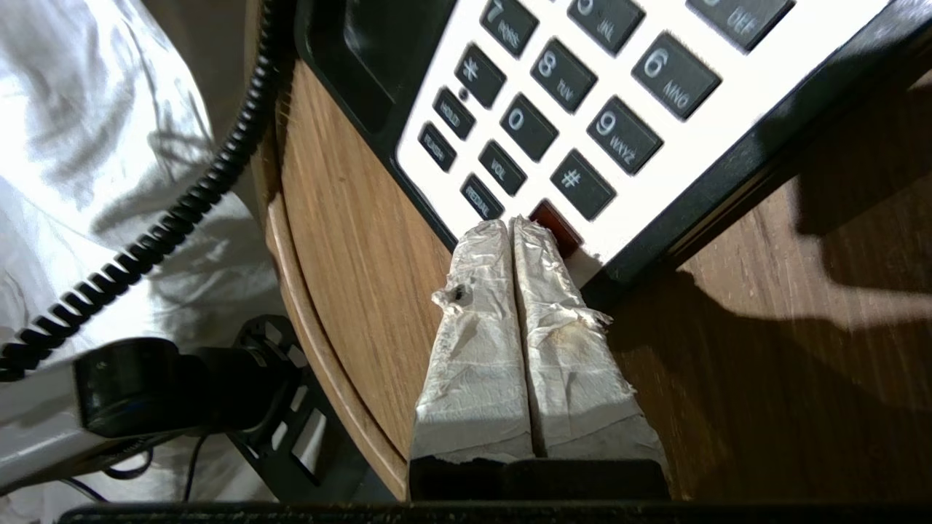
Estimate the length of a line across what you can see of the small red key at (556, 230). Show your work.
Real size ≈ 1.5 cm
Endpoints: (536, 207), (574, 251)
Size in the image = √((574 - 536)² + (251 - 207)²) = 58 px
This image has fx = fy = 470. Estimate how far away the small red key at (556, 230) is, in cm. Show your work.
Distance from the camera = focal length × real size / size in the image = 470 × 1.5 / 58 = 12.2 cm
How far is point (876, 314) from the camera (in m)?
0.11
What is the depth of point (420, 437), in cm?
7.1
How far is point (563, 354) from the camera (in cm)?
8.3
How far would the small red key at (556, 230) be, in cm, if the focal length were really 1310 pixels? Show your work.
Distance from the camera = focal length × real size / size in the image = 1310 × 1.5 / 58 = 33.9 cm
